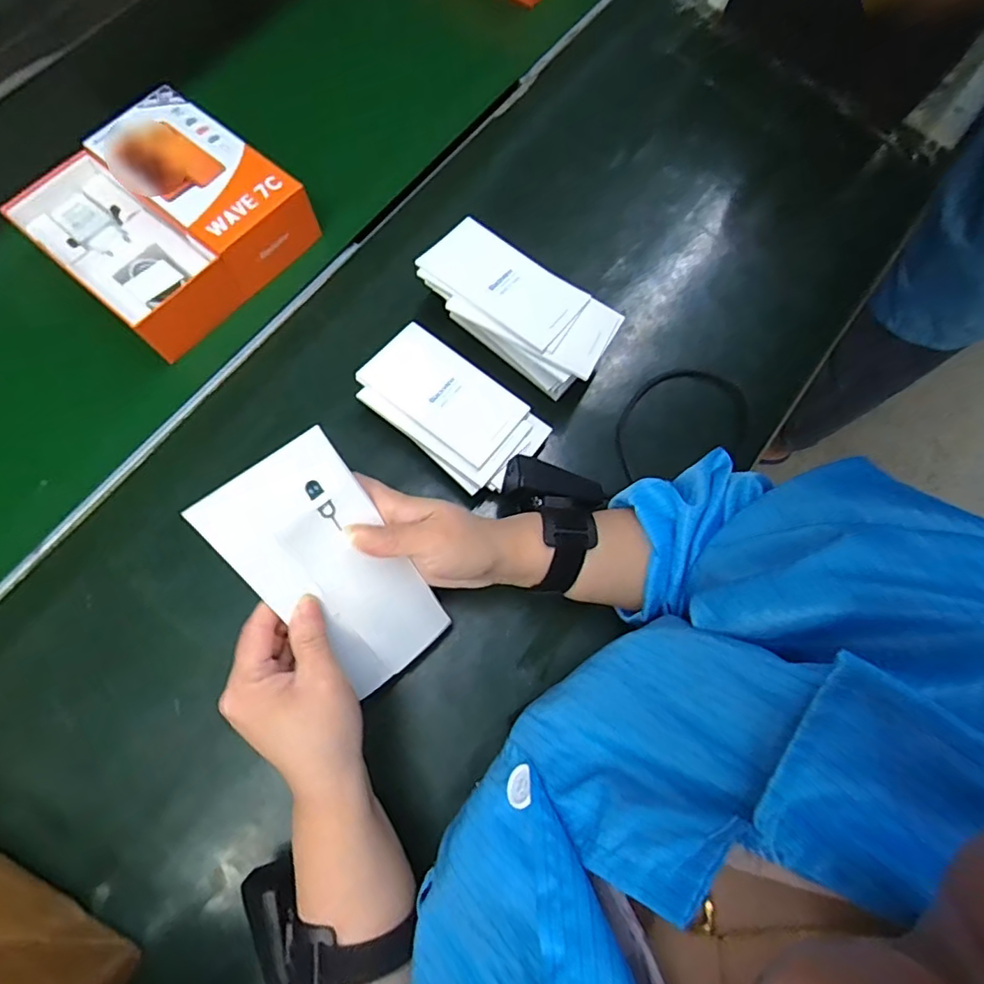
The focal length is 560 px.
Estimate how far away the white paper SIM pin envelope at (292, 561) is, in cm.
32.4
